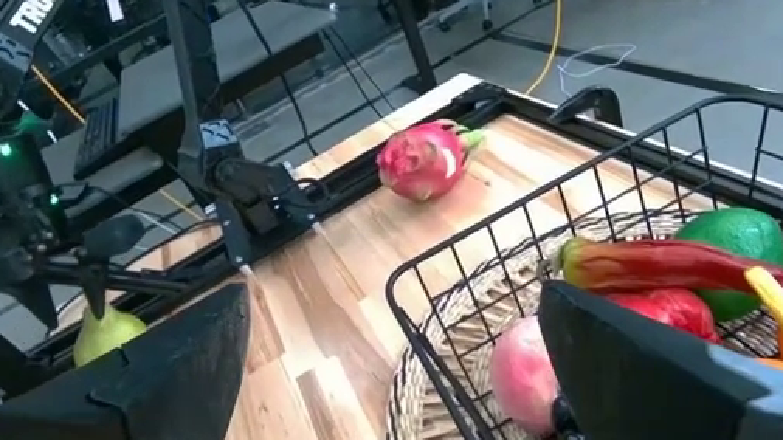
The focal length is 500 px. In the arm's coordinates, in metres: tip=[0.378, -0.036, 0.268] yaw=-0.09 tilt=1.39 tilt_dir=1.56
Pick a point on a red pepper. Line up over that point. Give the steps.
Red pepper: pixel (655, 265)
Going straight down, the gripper lands: below the image
Error right in the image: about 0.119 m
Error up in the image: about 0.169 m
Image right, in the arm's axes = (cos(yaw), sin(yaw)) = (cos(-0.09), sin(-0.09)) = (0.996, -0.090)
Image up, in the arm's axes = (-sin(yaw), cos(yaw)) = (0.090, 0.996)
Move = error right * image right + error up * image up = 0.119 * (0.996, -0.090) + 0.169 * (0.090, 0.996) = (0.134, 0.158) m
New position = tip + move = (0.378, -0.036) + (0.134, 0.158) = (0.512, 0.122) m
Distance to move = sqrt(0.134^2 + 0.158^2) = 0.207 m
Lined up already (within 0.02 m)? 0.207 >= 0.02, so no
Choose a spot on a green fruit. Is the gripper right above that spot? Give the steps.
Green fruit: pixel (732, 239)
Going straight down, the gripper lands: below the image
Error right in the image: about 0.176 m
Error up in the image: about 0.186 m
Image right, in the arm's axes = (cos(yaw), sin(yaw)) = (cos(-0.09), sin(-0.09)) = (0.996, -0.090)
Image up, in the arm's axes = (-sin(yaw), cos(yaw)) = (0.090, 0.996)
Move = error right * image right + error up * image up = 0.176 * (0.996, -0.090) + 0.186 * (0.090, 0.996) = (0.192, 0.169) m
New position = tip + move = (0.378, -0.036) + (0.192, 0.169) = (0.570, 0.133) m
Distance to move = sqrt(0.192^2 + 0.169^2) = 0.256 m
Lined up (within 0.02 m)? 0.256 >= 0.02, so no
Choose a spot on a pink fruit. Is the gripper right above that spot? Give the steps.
Pink fruit: pixel (529, 371)
Going straight down, the gripper lands: below the image
Error right in the image: about 0.023 m
Error up in the image: about 0.134 m
Image right, in the arm's axes = (cos(yaw), sin(yaw)) = (cos(-0.09), sin(-0.09)) = (0.996, -0.090)
Image up, in the arm's axes = (-sin(yaw), cos(yaw)) = (0.090, 0.996)
Move = error right * image right + error up * image up = 0.023 * (0.996, -0.090) + 0.134 * (0.090, 0.996) = (0.035, 0.131) m
New position = tip + move = (0.378, -0.036) + (0.035, 0.131) = (0.413, 0.095) m
Distance to move = sqrt(0.035^2 + 0.131^2) = 0.136 m
Lined up (within 0.02 m)? 0.136 >= 0.02, so no
